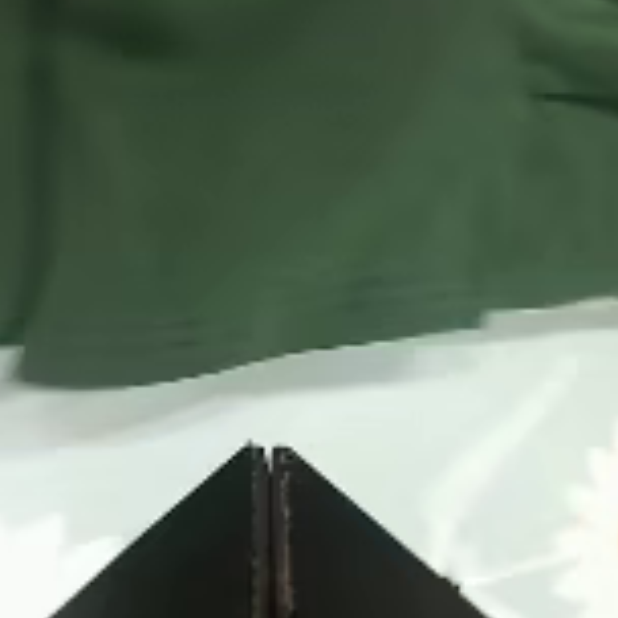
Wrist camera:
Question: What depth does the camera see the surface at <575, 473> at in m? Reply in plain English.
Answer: It's roughly 0.423 m from the lens.

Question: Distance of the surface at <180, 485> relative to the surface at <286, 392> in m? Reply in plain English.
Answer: It's about 0.049 m.

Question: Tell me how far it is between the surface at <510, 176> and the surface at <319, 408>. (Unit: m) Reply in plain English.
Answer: It comes to 0.122 m.

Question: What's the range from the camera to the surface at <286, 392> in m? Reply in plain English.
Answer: 0.335 m or so.

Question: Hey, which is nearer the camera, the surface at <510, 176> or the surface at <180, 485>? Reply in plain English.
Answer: That's the surface at <180, 485>.

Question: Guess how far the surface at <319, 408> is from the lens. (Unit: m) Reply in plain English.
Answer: Its depth is about 0.343 m.

